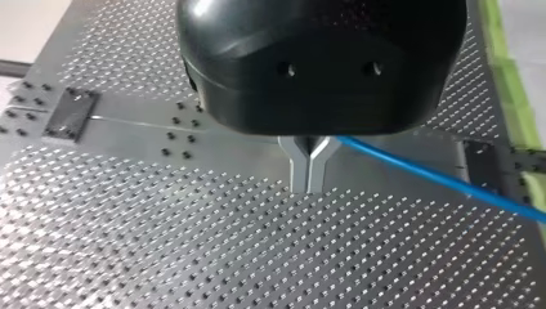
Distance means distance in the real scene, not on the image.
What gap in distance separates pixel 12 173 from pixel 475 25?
84.8 centimetres

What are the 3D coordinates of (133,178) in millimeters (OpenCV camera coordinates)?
(-201, 16, 547)

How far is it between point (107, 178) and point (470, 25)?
72.8 cm

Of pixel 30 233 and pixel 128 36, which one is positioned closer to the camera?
pixel 30 233

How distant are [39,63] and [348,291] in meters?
0.60

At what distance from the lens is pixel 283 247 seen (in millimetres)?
508

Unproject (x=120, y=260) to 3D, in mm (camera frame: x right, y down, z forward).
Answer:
(-194, 116, 485)

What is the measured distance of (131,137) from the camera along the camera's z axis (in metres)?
0.58

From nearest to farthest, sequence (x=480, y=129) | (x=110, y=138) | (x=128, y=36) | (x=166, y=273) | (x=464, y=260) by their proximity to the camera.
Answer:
1. (x=166, y=273)
2. (x=464, y=260)
3. (x=110, y=138)
4. (x=480, y=129)
5. (x=128, y=36)

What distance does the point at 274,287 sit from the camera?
1.576 ft

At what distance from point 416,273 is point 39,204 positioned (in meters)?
0.50

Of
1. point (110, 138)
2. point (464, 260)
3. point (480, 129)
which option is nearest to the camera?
point (464, 260)

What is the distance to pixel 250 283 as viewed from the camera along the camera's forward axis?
0.48m

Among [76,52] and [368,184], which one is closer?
[368,184]

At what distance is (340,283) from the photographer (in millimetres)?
488

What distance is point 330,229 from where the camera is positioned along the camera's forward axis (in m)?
0.53

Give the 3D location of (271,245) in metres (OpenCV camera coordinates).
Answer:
(-0.008, 0.102, 0.509)

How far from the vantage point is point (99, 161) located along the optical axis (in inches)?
21.93

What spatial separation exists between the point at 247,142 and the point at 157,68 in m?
0.21

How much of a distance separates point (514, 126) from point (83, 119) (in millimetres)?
683

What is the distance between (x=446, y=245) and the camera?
525mm

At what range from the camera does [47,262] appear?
0.48m

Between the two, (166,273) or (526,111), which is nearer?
(166,273)
